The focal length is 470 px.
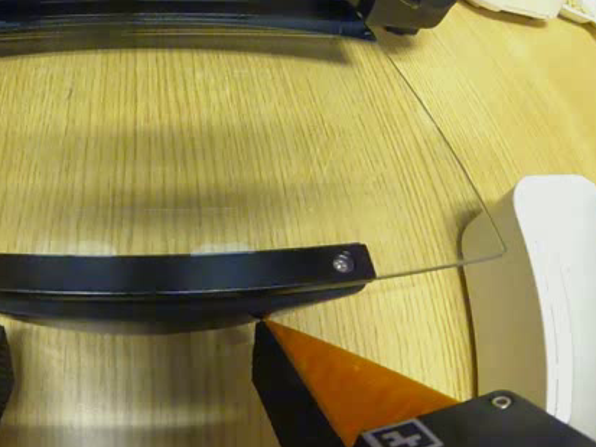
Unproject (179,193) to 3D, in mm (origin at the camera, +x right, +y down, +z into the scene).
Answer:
(-49, -14, 190)

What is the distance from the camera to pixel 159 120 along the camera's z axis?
0.208 m

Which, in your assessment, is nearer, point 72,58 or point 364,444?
point 364,444

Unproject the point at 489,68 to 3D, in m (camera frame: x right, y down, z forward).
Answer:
(0.149, -0.115, 0.310)

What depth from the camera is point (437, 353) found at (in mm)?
184

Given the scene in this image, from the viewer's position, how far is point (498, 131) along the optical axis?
0.270m

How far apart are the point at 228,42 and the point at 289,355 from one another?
20.3cm

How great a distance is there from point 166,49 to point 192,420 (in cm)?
21.2

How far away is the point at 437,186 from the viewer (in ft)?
0.758

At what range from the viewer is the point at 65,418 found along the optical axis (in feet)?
0.438

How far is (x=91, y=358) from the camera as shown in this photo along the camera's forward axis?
14.7 centimetres

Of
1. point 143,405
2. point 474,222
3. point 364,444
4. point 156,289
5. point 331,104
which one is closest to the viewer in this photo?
point 364,444

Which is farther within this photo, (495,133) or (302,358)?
(495,133)

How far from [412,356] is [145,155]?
0.151 meters

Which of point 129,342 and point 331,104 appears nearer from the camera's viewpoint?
point 129,342

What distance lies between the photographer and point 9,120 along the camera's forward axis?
0.609 feet

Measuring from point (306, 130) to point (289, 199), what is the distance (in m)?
0.047

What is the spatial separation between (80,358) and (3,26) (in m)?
0.183

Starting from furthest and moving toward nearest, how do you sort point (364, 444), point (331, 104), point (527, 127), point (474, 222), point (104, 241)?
point (527, 127)
point (331, 104)
point (474, 222)
point (104, 241)
point (364, 444)

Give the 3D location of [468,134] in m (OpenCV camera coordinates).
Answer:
(0.103, -0.052, 0.261)

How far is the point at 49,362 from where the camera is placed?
14.2 centimetres

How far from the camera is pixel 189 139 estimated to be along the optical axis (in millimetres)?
208

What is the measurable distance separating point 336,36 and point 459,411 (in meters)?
0.217
